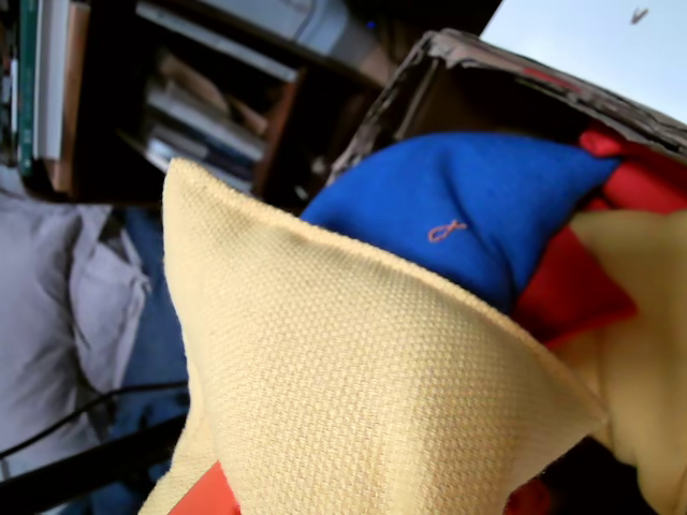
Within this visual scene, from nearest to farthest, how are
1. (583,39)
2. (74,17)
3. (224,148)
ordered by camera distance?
(583,39)
(74,17)
(224,148)

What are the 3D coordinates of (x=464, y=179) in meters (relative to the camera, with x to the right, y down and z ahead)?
(0.033, -0.022, 0.100)

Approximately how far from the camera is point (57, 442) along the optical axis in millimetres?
853

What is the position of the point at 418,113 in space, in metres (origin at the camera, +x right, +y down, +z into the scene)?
(0.027, -0.053, 0.131)

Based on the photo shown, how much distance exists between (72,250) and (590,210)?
0.801 metres

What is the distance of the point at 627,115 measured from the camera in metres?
0.088

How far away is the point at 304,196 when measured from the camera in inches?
27.96

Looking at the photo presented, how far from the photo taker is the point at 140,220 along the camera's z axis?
0.680 metres

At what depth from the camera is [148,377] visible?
2.418ft

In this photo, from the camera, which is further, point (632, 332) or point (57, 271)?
point (57, 271)

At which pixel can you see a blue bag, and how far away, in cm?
(473, 210), 9.6 cm

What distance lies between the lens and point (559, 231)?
108 mm

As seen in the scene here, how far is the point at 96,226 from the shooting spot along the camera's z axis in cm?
68.8

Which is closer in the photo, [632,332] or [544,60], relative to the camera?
[632,332]

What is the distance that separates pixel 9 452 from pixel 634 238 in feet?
3.785

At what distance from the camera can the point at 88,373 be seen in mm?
832

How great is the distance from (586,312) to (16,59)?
538 mm

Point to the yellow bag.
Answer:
[354,397]

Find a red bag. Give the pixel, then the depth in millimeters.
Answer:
[565, 295], 100 millimeters

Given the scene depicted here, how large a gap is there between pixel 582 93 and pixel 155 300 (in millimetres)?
706
